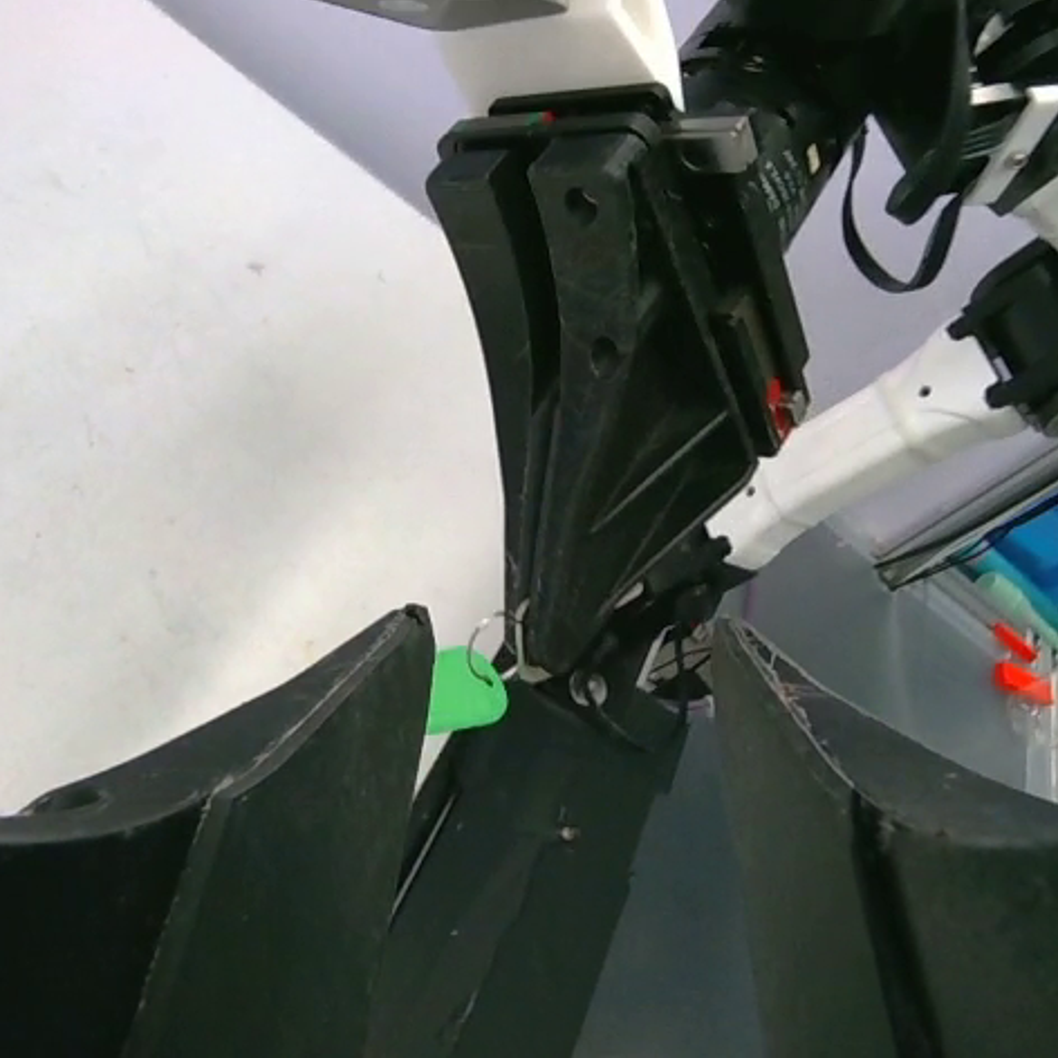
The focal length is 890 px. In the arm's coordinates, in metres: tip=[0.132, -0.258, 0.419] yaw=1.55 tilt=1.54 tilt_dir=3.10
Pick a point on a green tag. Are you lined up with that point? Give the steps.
Green tag: pixel (469, 689)
Going straight down, the gripper lands at: (159, 983)
Error right in the picture: about 0.012 m
Error up in the picture: about 0.022 m
Picture right, in the arm's axes = (cos(yaw), sin(yaw)) = (cos(1.55), sin(1.55)) = (0.021, 1.000)
Picture up, in the arm's axes = (-sin(yaw), cos(yaw)) = (-1.000, 0.021)
Move = error right * picture right + error up * picture up = 0.012 * (0.021, 1.000) + 0.022 * (-1.000, 0.021) = (-0.022, 0.012) m
Goal = tip + move = (0.132, -0.258) + (-0.022, 0.012) = (0.110, -0.246) m
Distance to move = sqrt((-0.022)^2 + 0.012^2) = 0.025 m
Lined up (within 0.02 m)? 0.025 >= 0.02, so no
